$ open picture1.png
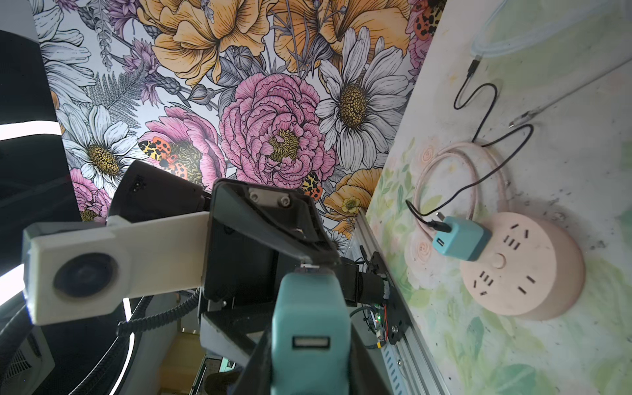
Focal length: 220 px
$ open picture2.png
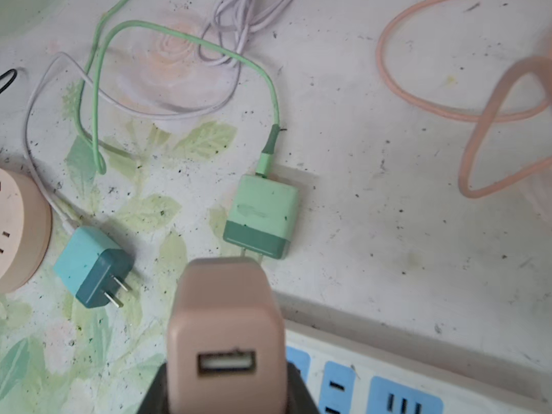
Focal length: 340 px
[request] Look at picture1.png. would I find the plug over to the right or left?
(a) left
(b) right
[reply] b
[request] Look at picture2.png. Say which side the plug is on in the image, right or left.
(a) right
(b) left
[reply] b
